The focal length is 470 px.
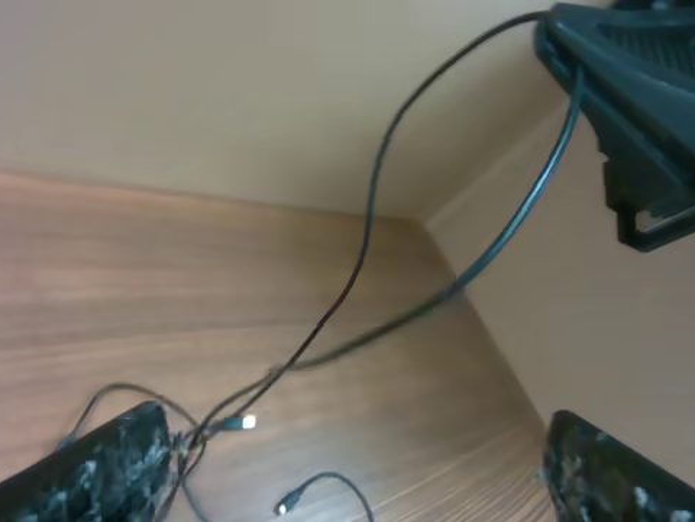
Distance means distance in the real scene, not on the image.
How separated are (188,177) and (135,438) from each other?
668 mm

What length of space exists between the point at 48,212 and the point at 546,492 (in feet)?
2.895

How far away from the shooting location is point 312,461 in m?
0.576

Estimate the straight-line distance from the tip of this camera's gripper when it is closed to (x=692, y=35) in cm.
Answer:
18.6

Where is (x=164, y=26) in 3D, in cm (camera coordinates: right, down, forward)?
(-19.2, -24.7, 49.9)

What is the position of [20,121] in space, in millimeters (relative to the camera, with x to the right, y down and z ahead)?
(-356, -153, 521)

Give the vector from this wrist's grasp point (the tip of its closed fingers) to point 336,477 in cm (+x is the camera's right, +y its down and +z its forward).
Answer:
(-1.5, 23.6, 48.9)

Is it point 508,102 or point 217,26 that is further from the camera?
point 508,102

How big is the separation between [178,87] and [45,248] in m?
0.240

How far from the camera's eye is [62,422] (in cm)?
44.6

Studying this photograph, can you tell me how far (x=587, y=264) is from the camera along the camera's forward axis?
0.893m

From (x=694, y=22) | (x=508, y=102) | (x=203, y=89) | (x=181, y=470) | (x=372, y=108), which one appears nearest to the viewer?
(x=694, y=22)

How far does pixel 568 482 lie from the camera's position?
84 mm

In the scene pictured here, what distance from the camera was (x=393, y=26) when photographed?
0.620 meters

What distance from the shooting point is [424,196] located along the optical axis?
1.039m

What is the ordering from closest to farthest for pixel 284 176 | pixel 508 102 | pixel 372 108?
pixel 372 108 → pixel 284 176 → pixel 508 102

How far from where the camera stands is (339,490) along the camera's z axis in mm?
575

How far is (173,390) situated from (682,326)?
819mm

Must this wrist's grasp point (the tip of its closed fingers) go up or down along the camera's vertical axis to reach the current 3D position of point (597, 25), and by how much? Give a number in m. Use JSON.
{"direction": "up", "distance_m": 0.118}

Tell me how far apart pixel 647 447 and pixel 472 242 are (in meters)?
0.518

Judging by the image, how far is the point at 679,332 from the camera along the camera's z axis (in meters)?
0.788

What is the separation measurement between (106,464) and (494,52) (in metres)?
0.804

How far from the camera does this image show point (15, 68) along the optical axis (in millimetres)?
475

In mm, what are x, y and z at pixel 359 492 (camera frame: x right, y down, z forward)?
(16, 292, 590)

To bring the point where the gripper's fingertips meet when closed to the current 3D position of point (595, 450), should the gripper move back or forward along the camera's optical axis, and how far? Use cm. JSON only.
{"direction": "back", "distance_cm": 2.0}

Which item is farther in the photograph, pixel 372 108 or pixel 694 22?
pixel 372 108

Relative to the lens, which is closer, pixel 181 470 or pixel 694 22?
pixel 694 22
